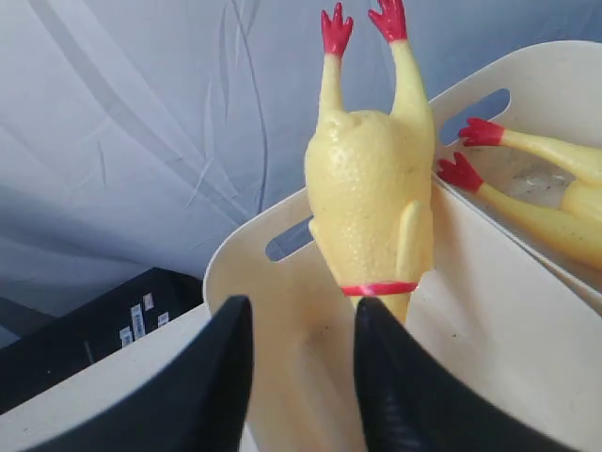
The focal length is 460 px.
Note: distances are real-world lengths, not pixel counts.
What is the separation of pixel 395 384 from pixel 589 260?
298mm

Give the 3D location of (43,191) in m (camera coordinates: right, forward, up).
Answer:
(-0.301, 0.550, 0.016)

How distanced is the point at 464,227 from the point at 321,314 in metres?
0.173

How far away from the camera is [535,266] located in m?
0.253

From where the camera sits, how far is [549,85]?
39.9 cm

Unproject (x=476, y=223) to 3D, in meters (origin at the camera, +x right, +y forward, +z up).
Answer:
(0.110, 0.290, -0.012)

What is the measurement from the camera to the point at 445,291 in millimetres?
389

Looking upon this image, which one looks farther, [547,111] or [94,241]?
[94,241]

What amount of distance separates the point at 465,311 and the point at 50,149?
1.473 ft

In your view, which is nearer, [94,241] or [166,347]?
[166,347]

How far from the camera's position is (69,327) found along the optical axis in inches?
31.35

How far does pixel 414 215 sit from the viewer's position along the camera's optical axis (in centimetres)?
28.4

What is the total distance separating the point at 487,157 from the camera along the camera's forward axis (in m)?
0.433

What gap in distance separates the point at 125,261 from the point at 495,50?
0.623 metres

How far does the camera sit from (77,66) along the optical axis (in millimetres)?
451

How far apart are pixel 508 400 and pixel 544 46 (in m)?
0.279

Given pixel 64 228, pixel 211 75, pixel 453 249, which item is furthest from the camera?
pixel 64 228

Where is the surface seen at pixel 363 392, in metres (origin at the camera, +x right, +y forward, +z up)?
(0.014, 0.104, -0.042)

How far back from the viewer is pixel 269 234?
36.0 cm

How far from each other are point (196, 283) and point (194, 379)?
0.755 meters

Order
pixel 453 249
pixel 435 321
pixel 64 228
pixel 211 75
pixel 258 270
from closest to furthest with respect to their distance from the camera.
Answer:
pixel 453 249 < pixel 258 270 < pixel 435 321 < pixel 211 75 < pixel 64 228

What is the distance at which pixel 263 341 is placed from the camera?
36.6cm

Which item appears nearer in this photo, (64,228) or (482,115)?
(482,115)
